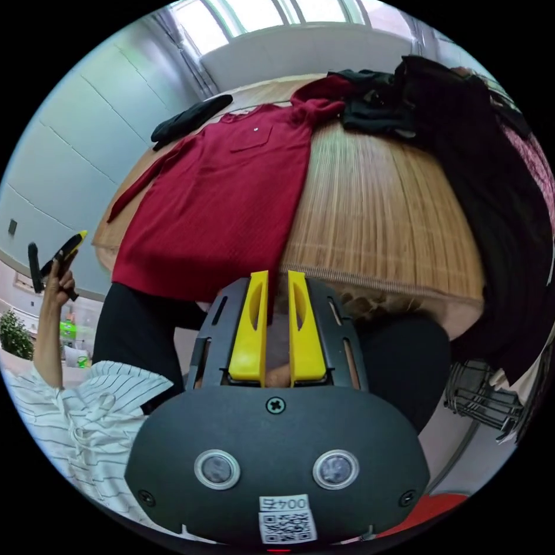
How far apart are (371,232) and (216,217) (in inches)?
11.77

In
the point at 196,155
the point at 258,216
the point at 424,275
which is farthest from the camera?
the point at 196,155

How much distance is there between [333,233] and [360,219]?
0.058m

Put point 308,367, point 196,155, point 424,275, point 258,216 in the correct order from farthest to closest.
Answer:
point 196,155 > point 258,216 > point 424,275 > point 308,367

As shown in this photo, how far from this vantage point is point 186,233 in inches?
12.33

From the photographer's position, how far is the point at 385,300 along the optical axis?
22.9 centimetres

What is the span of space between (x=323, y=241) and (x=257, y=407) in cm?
25.9

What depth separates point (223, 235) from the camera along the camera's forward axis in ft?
0.971

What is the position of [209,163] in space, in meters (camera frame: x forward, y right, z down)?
(0.382, -0.197, -0.328)

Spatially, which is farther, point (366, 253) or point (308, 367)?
point (366, 253)

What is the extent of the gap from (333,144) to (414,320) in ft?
1.485

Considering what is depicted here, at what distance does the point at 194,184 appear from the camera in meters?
0.362

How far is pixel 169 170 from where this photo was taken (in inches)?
17.26

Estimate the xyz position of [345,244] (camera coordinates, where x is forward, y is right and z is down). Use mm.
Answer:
(253, 113, -55)

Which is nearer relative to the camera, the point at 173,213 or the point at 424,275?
the point at 424,275

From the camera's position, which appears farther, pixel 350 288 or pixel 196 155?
pixel 196 155

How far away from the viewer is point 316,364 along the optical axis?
63 mm

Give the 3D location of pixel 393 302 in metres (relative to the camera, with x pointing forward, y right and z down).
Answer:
(0.226, 0.190, 0.040)

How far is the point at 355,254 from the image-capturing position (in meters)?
0.244

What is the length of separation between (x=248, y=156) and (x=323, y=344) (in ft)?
1.530

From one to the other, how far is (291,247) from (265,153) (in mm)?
281

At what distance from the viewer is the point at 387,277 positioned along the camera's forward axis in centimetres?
21.9

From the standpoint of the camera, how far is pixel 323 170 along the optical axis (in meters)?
0.318
